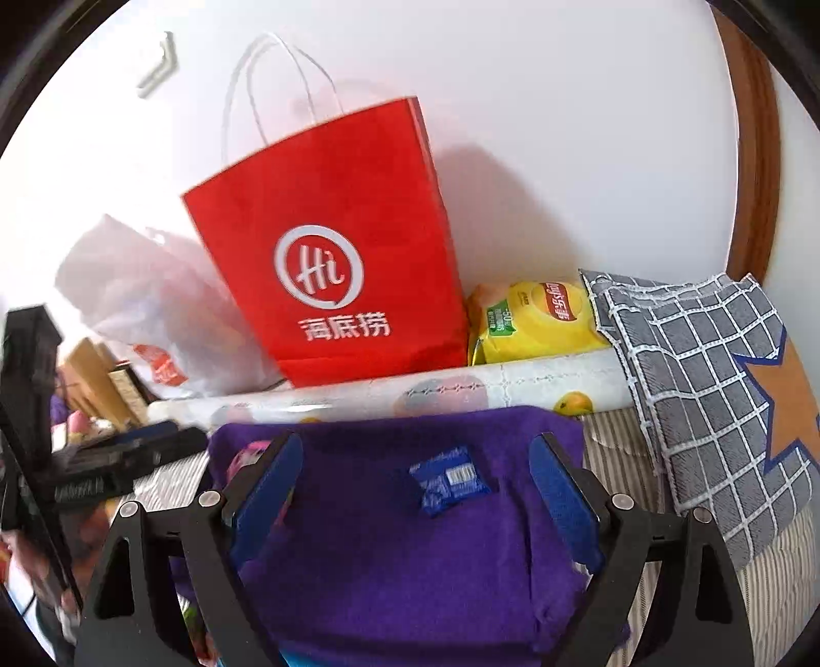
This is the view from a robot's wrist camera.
<question>Looking at the picture, what's the actual width of the small blue wrapped snack at (448, 485)?</question>
<answer>About 4.6 cm.</answer>
